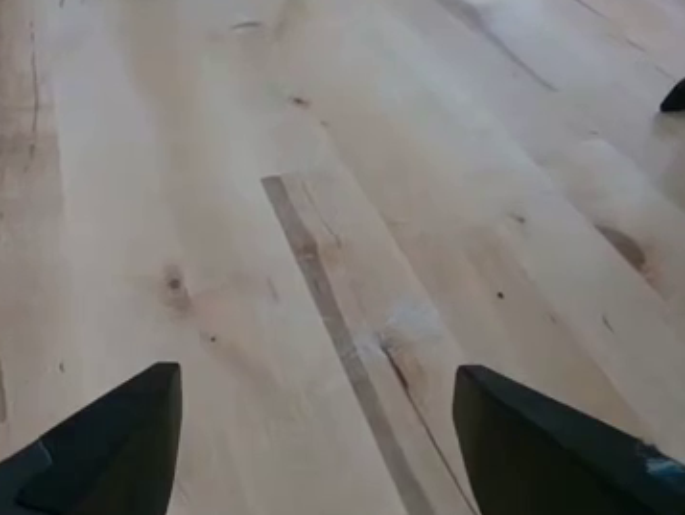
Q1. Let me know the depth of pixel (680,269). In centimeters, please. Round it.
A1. 27 cm

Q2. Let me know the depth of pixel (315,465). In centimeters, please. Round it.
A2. 19 cm

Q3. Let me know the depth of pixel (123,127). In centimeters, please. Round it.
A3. 31 cm

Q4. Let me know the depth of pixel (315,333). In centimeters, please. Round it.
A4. 23 cm

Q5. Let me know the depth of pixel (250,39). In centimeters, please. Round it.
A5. 38 cm

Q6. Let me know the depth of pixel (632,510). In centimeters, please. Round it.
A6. 7 cm

